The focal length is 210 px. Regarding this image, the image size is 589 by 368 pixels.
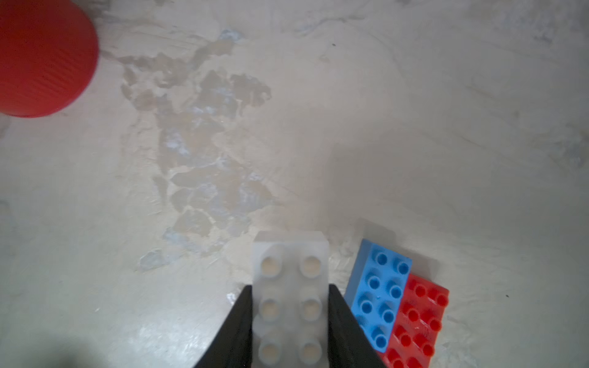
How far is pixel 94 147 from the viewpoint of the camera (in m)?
0.175

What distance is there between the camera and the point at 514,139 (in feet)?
0.607

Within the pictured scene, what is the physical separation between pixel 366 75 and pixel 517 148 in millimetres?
148

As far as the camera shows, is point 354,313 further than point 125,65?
No

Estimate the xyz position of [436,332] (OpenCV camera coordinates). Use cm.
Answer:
(10.1, 9.7, 14.4)

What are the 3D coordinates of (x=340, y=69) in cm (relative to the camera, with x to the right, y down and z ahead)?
(4.5, -9.6, 18.9)

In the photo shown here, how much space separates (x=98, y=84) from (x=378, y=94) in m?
0.248

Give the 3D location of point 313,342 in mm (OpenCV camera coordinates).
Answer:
(9, 60, 83)

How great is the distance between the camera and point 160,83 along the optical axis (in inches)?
7.19

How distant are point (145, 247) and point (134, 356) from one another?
0.077m

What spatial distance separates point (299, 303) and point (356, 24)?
0.222 metres

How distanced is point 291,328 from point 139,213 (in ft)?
0.505

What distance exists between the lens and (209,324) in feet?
0.536

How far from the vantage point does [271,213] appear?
6.81 inches

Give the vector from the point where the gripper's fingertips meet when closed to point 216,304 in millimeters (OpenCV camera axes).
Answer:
(-60, 40, 70)

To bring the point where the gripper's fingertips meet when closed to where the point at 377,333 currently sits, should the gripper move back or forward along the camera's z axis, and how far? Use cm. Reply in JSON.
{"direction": "forward", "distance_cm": 4.8}

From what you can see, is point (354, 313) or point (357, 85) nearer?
point (354, 313)

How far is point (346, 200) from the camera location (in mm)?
176

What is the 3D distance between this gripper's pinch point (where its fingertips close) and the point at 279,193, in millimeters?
90

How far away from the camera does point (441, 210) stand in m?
0.176

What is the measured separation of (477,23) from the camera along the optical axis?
0.650 ft

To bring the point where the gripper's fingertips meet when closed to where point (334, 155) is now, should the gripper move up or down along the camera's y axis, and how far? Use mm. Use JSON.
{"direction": "up", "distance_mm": 73}

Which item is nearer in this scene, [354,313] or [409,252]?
[354,313]

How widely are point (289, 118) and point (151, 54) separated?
0.136 meters

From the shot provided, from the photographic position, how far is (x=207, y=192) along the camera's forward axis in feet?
0.569
